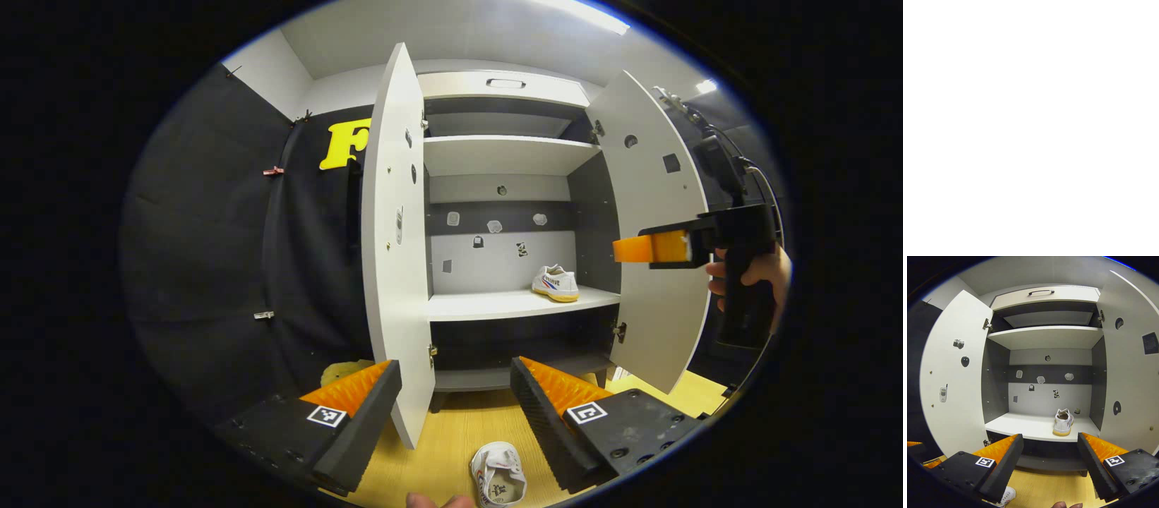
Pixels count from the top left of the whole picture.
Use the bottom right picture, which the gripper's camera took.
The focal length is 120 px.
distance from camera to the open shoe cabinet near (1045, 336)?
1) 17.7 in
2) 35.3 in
1)
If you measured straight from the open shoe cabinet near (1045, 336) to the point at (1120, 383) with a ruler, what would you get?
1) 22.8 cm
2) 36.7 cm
2)
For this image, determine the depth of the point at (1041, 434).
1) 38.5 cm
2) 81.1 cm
1)
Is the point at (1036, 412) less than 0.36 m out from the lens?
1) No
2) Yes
1)
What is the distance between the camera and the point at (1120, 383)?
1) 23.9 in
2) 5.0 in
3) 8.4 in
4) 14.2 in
3)
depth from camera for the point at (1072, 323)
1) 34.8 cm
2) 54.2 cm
2)
